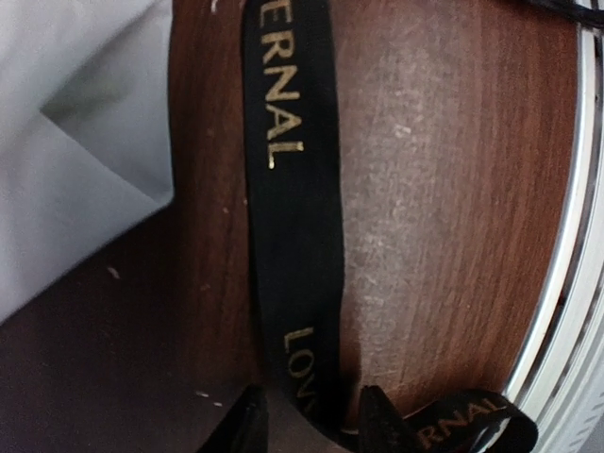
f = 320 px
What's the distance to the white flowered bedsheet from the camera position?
I'd need a view that shows the white flowered bedsheet, and this one doesn't.
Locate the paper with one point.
(76,113)
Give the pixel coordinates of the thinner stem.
I can't spot any thinner stem.
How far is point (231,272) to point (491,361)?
0.107 m
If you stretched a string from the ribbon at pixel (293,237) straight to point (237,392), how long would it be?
0.058 m
